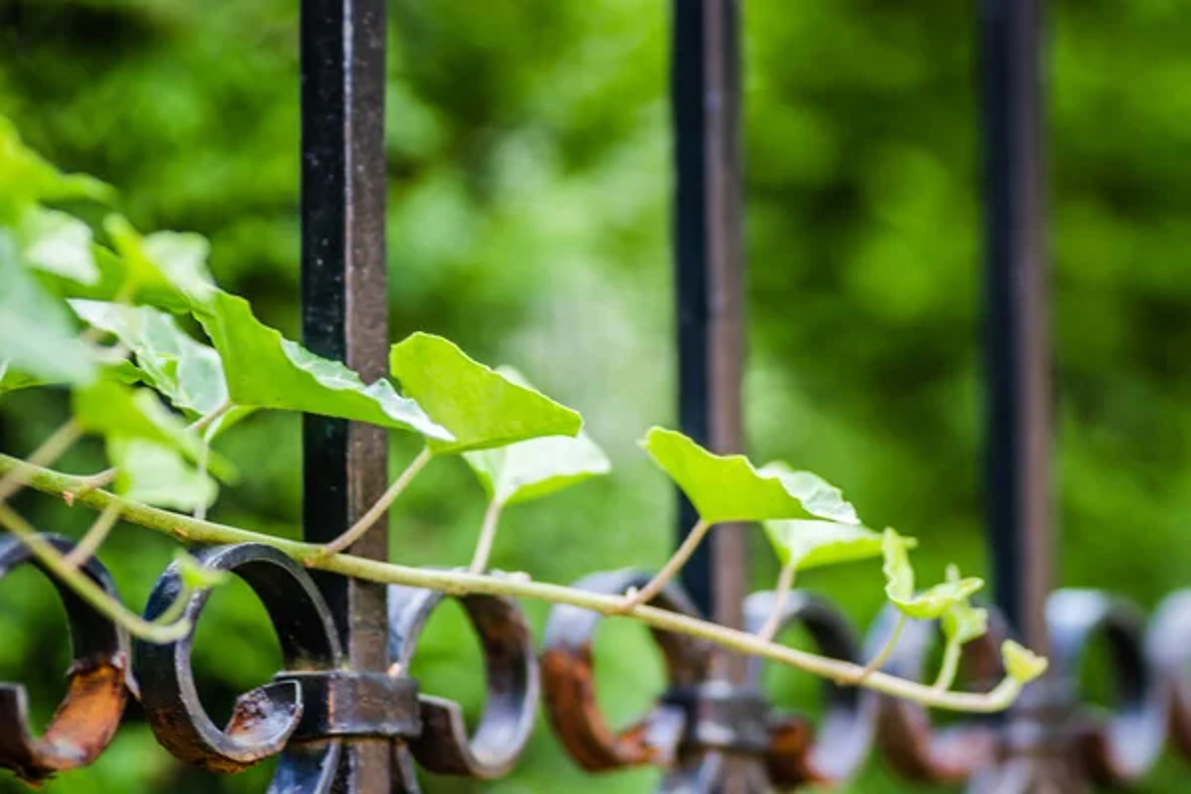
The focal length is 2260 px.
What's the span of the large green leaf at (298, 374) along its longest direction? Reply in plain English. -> Somewhere around 0.060 metres.
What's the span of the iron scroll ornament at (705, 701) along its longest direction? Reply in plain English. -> Somewhere around 0.098 metres.
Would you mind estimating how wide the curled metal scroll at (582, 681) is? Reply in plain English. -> The curled metal scroll at (582, 681): about 0.045 metres.
